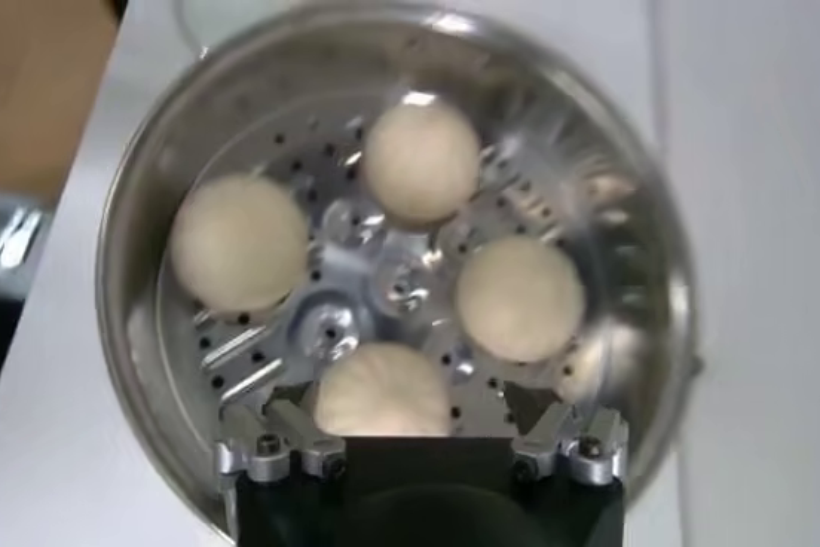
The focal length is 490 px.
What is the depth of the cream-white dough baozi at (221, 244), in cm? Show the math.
Actual size ≈ 6.8 cm
Opposite edges: (169, 248), (306, 239)
Size in the image = √((306 − 169)² + (248 − 239)²) = 137 px
Distance = focal length × actual size ÷ size in the image = 490 × 6.8 ÷ 137 = 24.3 cm
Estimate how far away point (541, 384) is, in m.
0.295
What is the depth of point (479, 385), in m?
0.289
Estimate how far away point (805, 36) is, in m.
0.552
